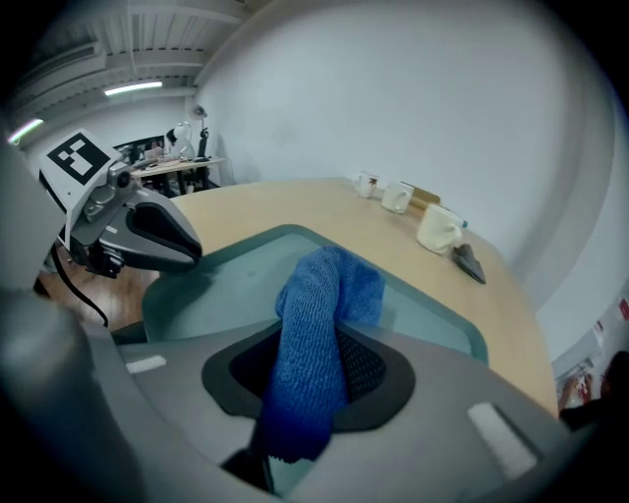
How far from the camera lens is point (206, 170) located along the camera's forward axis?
177.8 centimetres

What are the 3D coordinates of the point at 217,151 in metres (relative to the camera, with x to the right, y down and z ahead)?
(-1.684, -1.706, 2.127)

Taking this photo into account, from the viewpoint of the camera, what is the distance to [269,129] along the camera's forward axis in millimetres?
1262

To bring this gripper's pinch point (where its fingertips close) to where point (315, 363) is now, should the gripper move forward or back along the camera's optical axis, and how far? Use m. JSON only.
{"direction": "back", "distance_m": 0.040}

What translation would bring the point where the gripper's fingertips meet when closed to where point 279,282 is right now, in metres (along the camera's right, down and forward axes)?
(-0.030, -0.012, 0.060)

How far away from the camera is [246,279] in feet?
0.528

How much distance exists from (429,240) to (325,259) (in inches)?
11.33

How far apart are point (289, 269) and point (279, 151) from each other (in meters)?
1.501

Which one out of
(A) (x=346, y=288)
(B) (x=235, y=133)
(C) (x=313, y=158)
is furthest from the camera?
(B) (x=235, y=133)

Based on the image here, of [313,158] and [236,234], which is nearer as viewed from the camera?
[236,234]

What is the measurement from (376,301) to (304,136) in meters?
1.345

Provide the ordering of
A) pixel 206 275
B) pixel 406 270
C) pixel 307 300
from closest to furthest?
1. pixel 307 300
2. pixel 206 275
3. pixel 406 270

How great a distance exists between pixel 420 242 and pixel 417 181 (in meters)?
0.610

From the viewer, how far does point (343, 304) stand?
0.118 m

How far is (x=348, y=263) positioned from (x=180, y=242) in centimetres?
18.6

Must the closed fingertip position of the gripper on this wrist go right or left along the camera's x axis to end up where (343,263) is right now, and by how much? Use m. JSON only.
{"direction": "right", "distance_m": 0.036}

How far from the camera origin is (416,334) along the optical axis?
0.131 metres

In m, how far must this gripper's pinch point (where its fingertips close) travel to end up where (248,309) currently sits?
0.061

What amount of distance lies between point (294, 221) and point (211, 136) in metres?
3.264

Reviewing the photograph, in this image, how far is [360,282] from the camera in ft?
0.435

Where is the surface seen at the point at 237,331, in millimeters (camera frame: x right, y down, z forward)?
(-43, 49, 74)

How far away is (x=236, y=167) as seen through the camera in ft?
6.201

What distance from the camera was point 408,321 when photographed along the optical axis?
143 millimetres

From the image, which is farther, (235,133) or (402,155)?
(235,133)

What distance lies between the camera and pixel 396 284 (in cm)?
18.0

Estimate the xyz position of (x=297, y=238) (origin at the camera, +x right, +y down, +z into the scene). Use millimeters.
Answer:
(-25, -15, 247)

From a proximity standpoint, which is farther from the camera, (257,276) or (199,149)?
(199,149)
